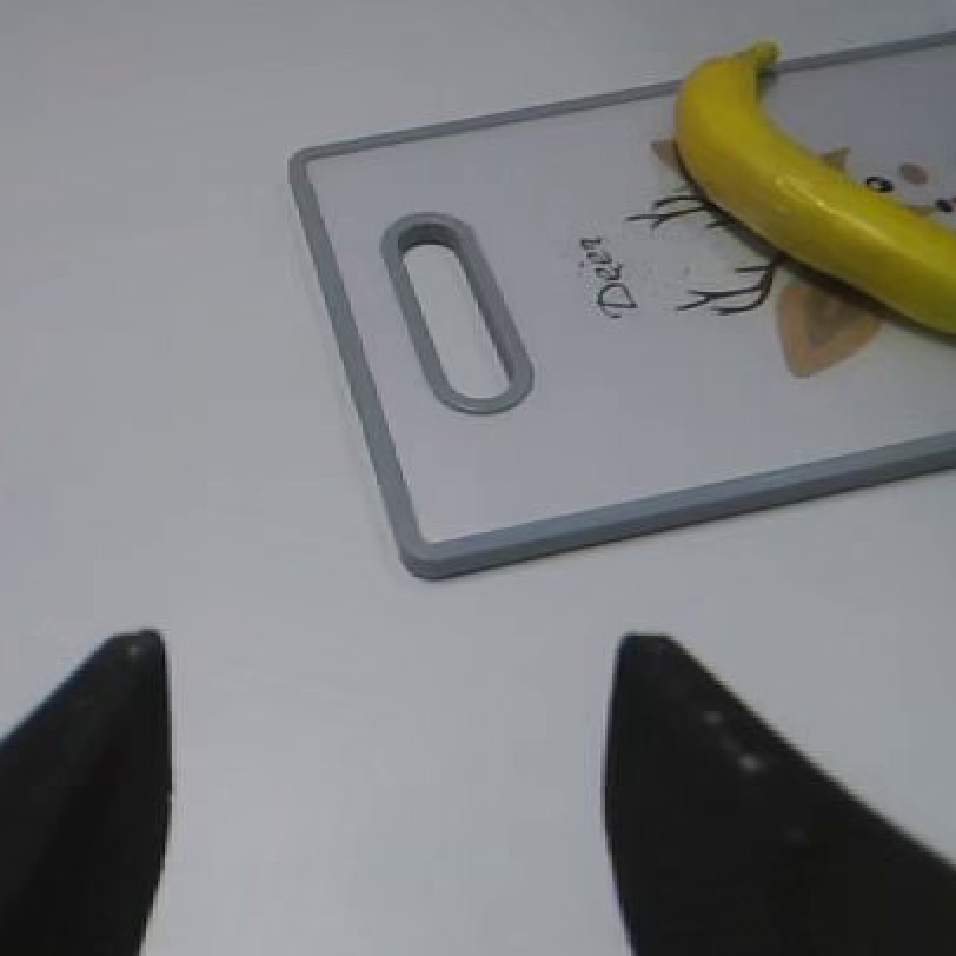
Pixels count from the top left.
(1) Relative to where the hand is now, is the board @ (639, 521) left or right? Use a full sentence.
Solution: With the gripper as reference, the board @ (639, 521) sits to the right.
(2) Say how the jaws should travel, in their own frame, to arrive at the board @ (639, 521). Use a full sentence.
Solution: In the end effector's own frame, reaching the board @ (639, 521) takes a move of 8.9 cm to the right, 10.0 cm down and 25.3 cm forward.
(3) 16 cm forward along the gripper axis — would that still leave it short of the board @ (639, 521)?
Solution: yep
